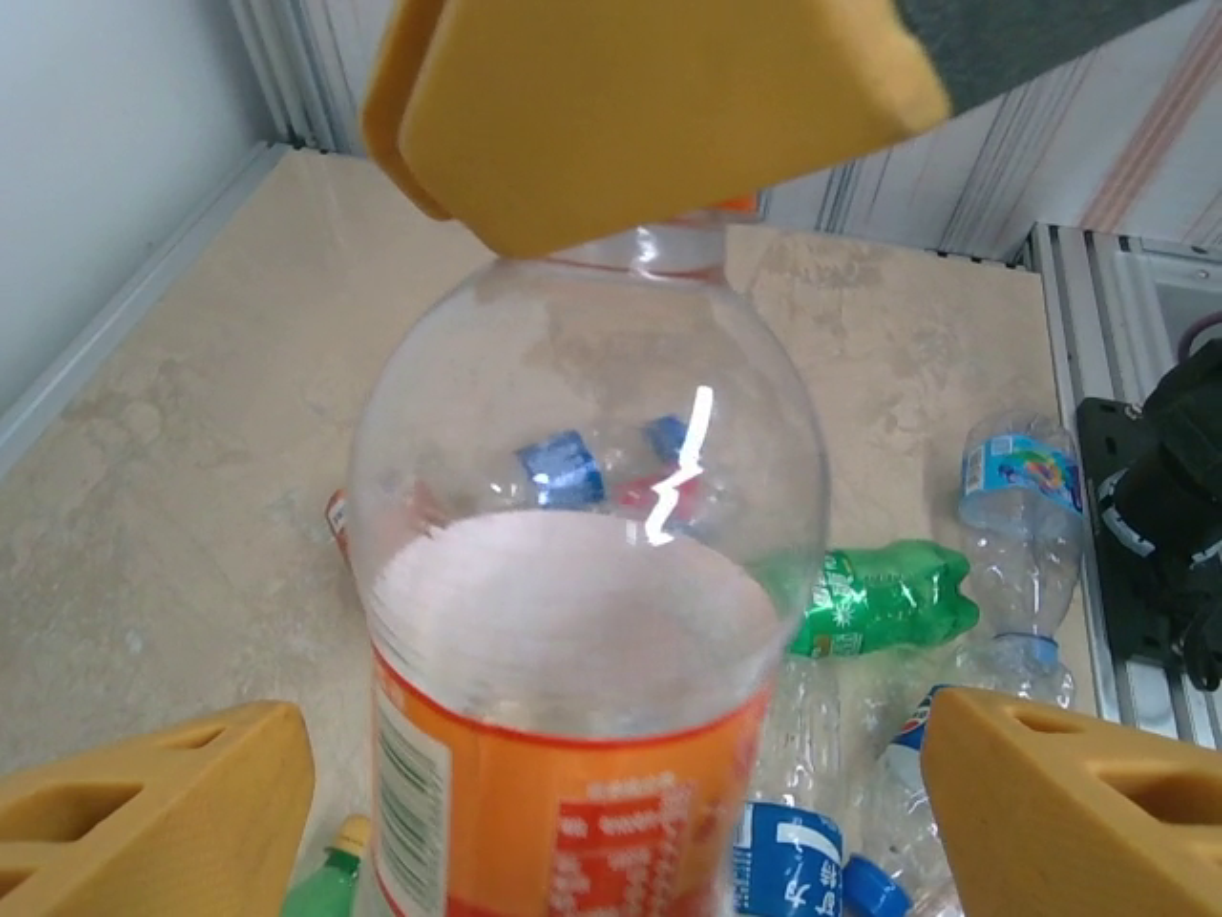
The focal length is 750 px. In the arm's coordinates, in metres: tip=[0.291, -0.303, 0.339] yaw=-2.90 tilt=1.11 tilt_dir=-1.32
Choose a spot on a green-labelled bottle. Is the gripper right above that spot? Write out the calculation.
Green-labelled bottle: at (881, 597)
Going straight down, the gripper lands at: (609, 725)
Error right in the image ≈ 0.141 m
Error up in the image ≈ 0.152 m
Image right, in the arm's axes = (cos(yaw), sin(yaw)) = (cos(-2.90), sin(-2.90)) = (-0.971, -0.239)
Image up, in the arm's axes = (-sin(yaw), cos(yaw)) = (0.239, -0.971)
Move = error right × image right + error up × image up = 0.141 × (-0.971, -0.239) + 0.152 × (0.239, -0.971) = (-0.101, -0.181) m
New position = tip + move = (0.291, -0.303) + (-0.101, -0.181) = (0.190, -0.484) m
Distance to move = √((-0.101)² + (-0.181)²) = 0.207 m
Lined up (within 0.02 m)? 0.207 ≥ 0.02, so no
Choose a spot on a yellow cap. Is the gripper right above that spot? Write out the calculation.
Yellow cap: at (354, 831)
Going straight down, the gripper lands at: (609, 725)
Error right in the image ≈ -0.123 m
Error up in the image ≈ 0.039 m, ignoring height (the point only appears below the landing spot because of the viewpoint)
Image right, in the arm's axes = (cos(yaw), sin(yaw)) = (cos(-2.90), sin(-2.90)) = (-0.971, -0.239)
Image up, in the arm's axes = (-sin(yaw), cos(yaw)) = (0.239, -0.971)
Move = error right × image right + error up × image up = -0.123 × (-0.971, -0.239) + 0.039 × (0.239, -0.971) = (0.129, -0.008) m
New position = tip + move = (0.291, -0.303) + (0.129, -0.008) = (0.420, -0.311) m
Distance to move = √(0.129² + (-0.008)²) = 0.129 m
Lined up (within 0.02 m)? 0.129 ≥ 0.02, so no
